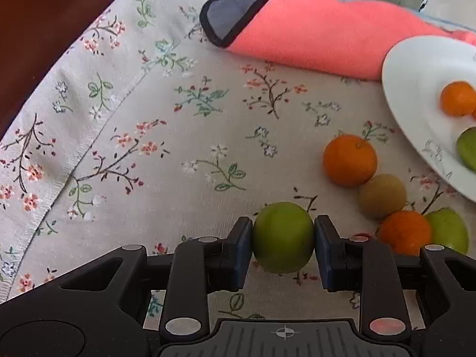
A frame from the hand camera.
1. Would an on-camera flash light the larger orange near column 349, row 158 more strongly than the green fruit near column 284, row 230?
no
2. Would the floral cloth near column 152, row 137 have to move leftward in the picture to reach its centre?
no
3. Would you be wrong to say the white plate near column 419, row 65 is in neither the centre nor the right of the picture?
yes
